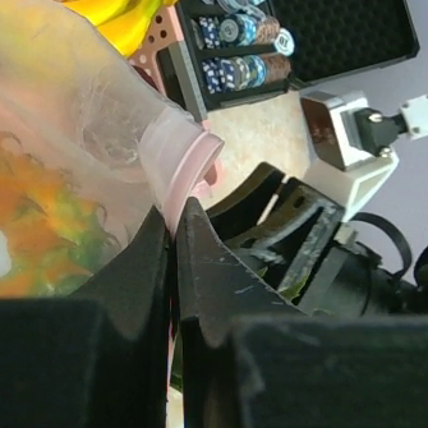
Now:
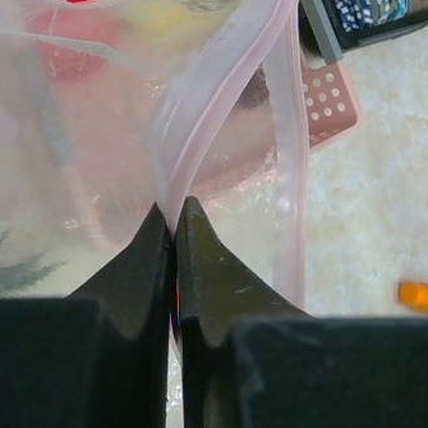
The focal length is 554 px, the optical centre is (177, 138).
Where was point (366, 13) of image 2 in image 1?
[229, 78]
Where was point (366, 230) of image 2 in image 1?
hidden
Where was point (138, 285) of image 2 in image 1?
on the gripper
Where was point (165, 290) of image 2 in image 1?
on the gripper
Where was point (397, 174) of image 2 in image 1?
hidden
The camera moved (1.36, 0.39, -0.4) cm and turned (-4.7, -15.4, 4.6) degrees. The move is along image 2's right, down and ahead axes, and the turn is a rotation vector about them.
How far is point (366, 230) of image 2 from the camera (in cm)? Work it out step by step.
In image 1: hidden, so can't triangulate
Depth ≈ 60.2 cm
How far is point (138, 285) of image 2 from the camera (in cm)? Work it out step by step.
In image 1: it moves with the camera, so can't triangulate
Depth ≈ 8.6 cm
